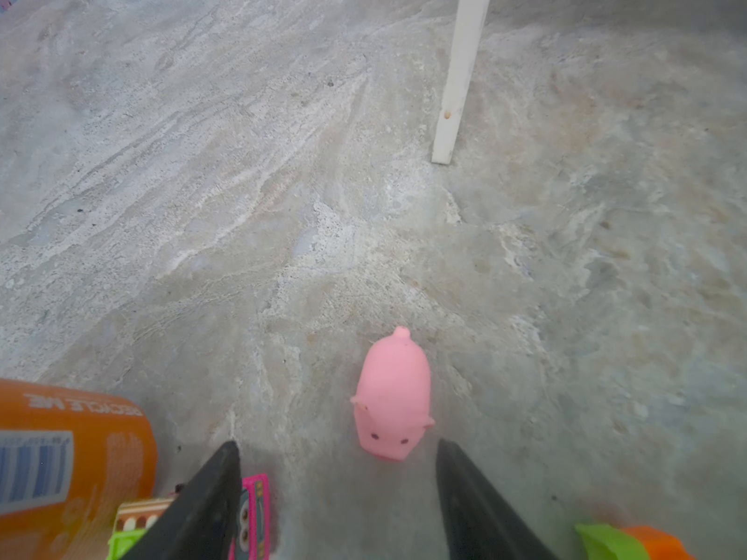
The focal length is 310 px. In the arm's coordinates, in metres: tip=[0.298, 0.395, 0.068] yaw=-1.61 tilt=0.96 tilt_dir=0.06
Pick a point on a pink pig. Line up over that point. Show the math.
Pink pig: at (391, 397)
Spot straight below the gripper: (350, 457)
Error right in the image ≈ 0.019 m
Error up in the image ≈ 0.020 m
Image right, in the arm's axes = (cos(yaw), sin(yaw)) = (cos(-1.61), sin(-1.61)) = (-0.039, -0.999)
Image up, in the arm's axes = (-sin(yaw), cos(yaw)) = (0.999, -0.039)
Move = error right · image right + error up · image up = 0.019 · (-0.039, -0.999) + 0.020 · (0.999, -0.039) = (0.019, -0.020) m
Target = tip + move = (0.298, 0.395) + (0.019, -0.020) = (0.317, 0.375) m
Distance to move = √(0.019² + (-0.020)²) = 0.028 m
Lined up to begin with (within 0.02 m)? 0.028 ≥ 0.02, so no
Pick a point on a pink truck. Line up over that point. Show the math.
Pink truck: at (254, 514)
Spot straight below the gripper: (350, 457)
Error right in the image ≈ -0.036 m
Error up in the image ≈ -0.017 m
Image right, in the arm's axes = (cos(yaw), sin(yaw)) = (cos(-1.61), sin(-1.61)) = (-0.039, -0.999)
Image up, in the arm's axes = (-sin(yaw), cos(yaw)) = (0.999, -0.039)
Move = error right · image right + error up · image up = -0.036 · (-0.039, -0.999) + (-0.017) · (0.999, -0.039) = (-0.016, 0.037) m
Target = tip + move = (0.298, 0.395) + (-0.016, 0.037) = (0.282, 0.432) m
Distance to move = √((-0.016)² + 0.037²) = 0.040 m
Lined up to begin with (within 0.02 m)? 0.040 ≥ 0.02, so no
